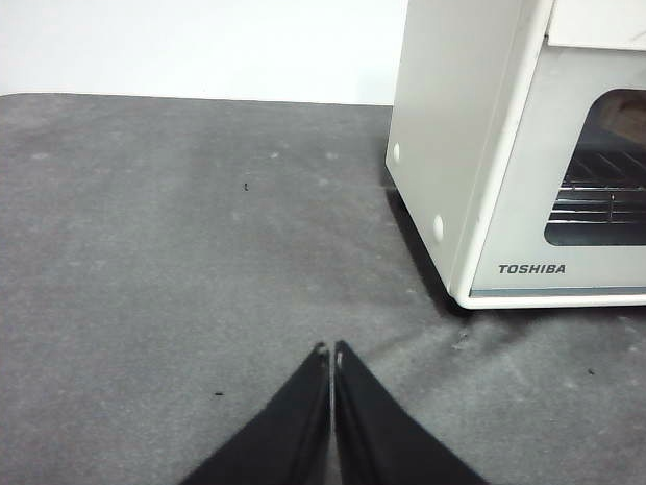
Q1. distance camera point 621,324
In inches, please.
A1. 12

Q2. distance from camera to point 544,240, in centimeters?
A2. 26

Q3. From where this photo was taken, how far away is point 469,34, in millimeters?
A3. 258

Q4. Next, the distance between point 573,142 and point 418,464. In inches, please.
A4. 8

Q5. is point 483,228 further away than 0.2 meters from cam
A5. Yes.

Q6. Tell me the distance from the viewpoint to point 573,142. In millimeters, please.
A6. 230

